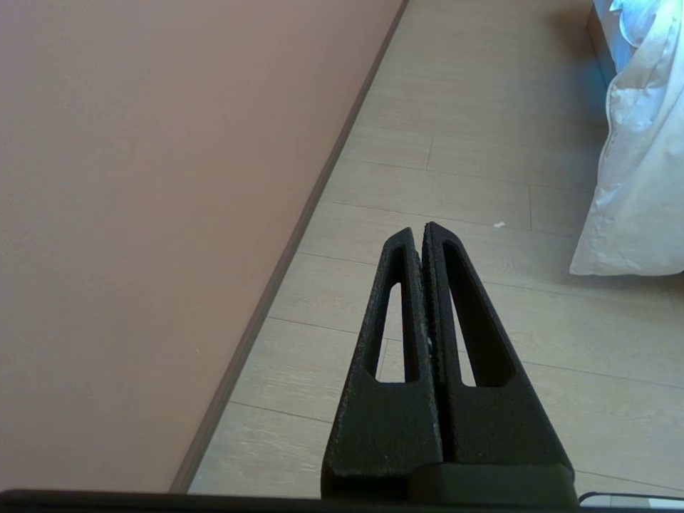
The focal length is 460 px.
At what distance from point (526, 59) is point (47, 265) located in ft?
6.354

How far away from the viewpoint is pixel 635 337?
92.2cm

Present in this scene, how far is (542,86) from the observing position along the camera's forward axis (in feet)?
5.587

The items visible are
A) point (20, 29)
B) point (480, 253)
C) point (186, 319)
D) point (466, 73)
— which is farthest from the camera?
point (466, 73)

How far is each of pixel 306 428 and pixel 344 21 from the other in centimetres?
102.9

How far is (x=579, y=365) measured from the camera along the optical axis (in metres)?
0.888

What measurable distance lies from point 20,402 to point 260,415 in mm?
470

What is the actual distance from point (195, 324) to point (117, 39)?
401 mm

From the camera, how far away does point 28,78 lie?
388 millimetres

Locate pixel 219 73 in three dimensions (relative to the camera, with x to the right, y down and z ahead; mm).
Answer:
(-170, -258, 676)

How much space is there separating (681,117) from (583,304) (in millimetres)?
434

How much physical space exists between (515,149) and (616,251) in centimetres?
64.4

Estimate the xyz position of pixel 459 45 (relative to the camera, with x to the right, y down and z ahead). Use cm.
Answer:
(50.6, -90.7, 197.6)

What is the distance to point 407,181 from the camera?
131.5 cm

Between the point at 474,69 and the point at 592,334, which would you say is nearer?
the point at 592,334

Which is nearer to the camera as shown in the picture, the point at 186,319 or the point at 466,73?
the point at 186,319

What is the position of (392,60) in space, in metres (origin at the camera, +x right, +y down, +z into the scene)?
(0.206, -0.789, 1.875)

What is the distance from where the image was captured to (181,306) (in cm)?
67.4

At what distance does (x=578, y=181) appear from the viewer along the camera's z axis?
4.267ft

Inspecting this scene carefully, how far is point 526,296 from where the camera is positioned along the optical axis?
101.2 cm

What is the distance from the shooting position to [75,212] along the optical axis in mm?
458

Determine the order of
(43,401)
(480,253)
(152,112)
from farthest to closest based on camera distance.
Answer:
(480,253), (152,112), (43,401)

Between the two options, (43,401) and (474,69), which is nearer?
(43,401)
